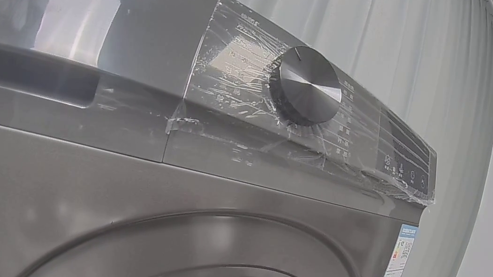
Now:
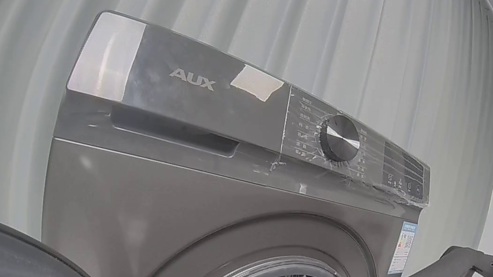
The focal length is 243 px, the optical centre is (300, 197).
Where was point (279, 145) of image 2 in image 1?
[181, 84]
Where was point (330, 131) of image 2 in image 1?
[288, 72]
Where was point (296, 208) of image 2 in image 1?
[229, 205]
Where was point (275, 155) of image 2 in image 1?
[174, 102]
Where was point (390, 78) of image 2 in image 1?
[383, 58]
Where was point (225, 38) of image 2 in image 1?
hidden
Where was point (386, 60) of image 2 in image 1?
[379, 38]
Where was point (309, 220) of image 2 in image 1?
[253, 224]
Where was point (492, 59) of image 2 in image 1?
[490, 52]
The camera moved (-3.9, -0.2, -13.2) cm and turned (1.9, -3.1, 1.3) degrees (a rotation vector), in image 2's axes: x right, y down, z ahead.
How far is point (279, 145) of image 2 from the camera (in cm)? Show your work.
Match in image 1: (181, 84)
Lens distortion: too large to triangulate
Depth by eye ≈ 26.1 cm
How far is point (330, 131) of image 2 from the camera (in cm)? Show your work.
Match in image 1: (288, 72)
Lens distortion: too large to triangulate
Depth by eye ≈ 29.2 cm
